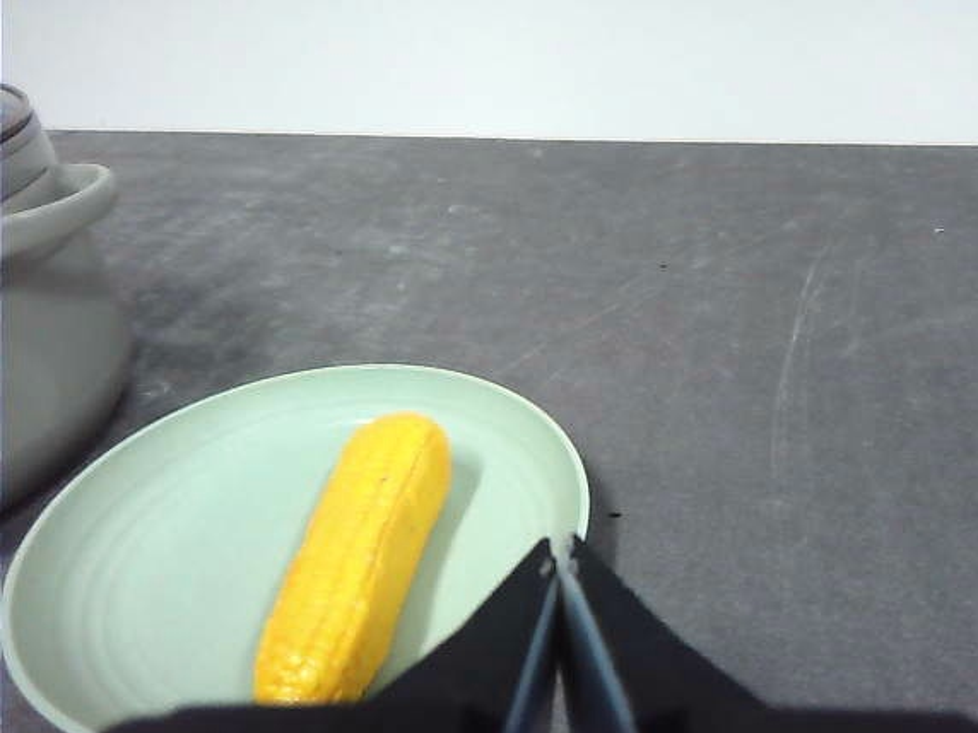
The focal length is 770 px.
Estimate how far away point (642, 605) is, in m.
0.10
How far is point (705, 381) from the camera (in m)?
0.39
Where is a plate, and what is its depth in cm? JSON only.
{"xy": [142, 585], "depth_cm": 28.2}
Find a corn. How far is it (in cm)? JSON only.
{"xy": [325, 645], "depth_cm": 21.9}
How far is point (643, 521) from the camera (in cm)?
30.9
